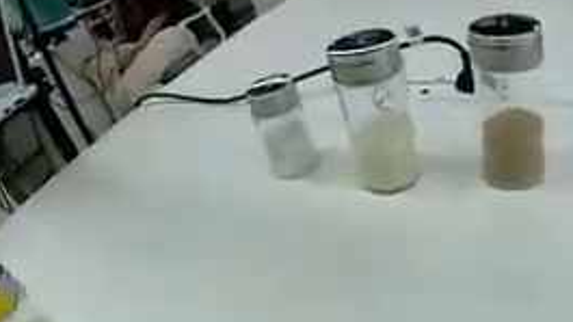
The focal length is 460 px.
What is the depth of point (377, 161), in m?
0.348
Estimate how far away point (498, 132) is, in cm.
29.8
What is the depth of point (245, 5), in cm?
354.1
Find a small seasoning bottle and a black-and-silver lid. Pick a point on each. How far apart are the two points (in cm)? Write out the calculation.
Small seasoning bottle: at (275, 102), depth ~ 38.1 cm
Black-and-silver lid: at (366, 55), depth ~ 30.2 cm
Gap across the image ~ 6.4 cm
Depth gap = 38.1 - 30.2 = 7.9 cm
Straight-line distance = sqrt(gap across the image**2 + depth gap**2) = sqrt(6.4**2 + 7.9**2) = 10.2 cm
